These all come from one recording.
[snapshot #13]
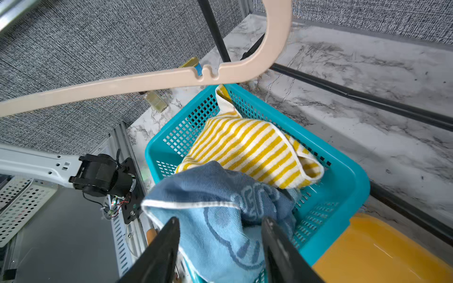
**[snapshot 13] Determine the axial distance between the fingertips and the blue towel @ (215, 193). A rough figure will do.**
roughly 0.10 meters

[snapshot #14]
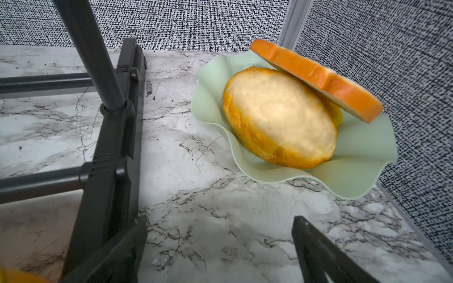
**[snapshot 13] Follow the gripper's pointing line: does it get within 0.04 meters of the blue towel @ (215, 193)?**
nope

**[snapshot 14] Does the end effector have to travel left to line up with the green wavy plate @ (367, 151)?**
nope

